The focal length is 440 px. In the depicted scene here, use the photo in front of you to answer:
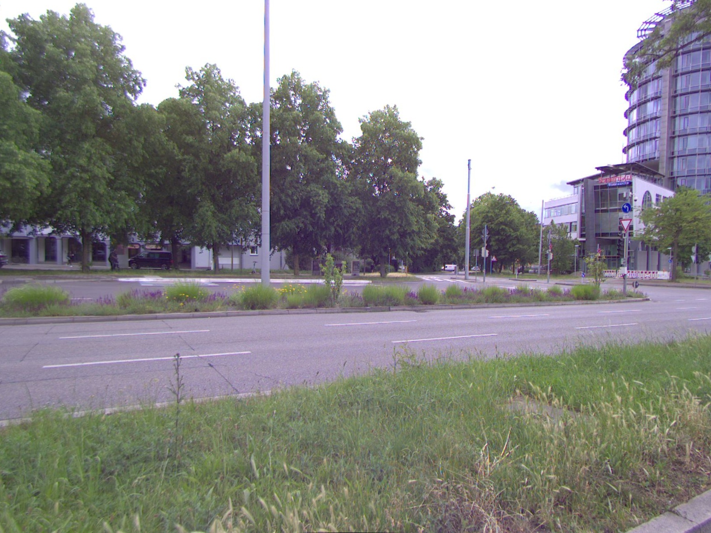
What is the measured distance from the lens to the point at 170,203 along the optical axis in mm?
32099

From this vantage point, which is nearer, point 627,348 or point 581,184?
point 627,348

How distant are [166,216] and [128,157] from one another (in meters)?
6.10

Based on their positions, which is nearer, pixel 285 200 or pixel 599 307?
pixel 599 307

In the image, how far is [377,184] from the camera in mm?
37549

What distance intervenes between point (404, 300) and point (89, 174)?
1978cm

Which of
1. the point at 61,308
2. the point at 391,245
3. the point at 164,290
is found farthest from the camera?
the point at 391,245

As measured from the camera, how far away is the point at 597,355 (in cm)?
553

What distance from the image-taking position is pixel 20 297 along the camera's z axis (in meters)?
11.7

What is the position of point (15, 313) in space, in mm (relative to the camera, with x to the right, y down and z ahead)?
(-8697, 1154, 11153)

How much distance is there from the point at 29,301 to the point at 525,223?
202ft

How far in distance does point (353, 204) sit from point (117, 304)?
23400 mm

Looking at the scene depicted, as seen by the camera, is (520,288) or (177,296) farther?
(520,288)

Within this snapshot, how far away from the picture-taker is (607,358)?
5.57m

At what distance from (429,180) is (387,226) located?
19.7 ft

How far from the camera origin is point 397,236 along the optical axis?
37.4m

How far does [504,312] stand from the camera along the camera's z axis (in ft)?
48.3

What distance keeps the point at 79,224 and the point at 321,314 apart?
2244cm

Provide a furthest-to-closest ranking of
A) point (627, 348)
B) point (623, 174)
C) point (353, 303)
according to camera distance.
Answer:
point (623, 174), point (353, 303), point (627, 348)

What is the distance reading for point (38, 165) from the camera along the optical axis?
2393 cm

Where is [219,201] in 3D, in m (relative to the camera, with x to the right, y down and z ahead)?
(-10.13, -4.62, 32.56)

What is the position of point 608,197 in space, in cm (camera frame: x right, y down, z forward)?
(4240, -1105, 7358)

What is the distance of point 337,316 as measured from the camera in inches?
510
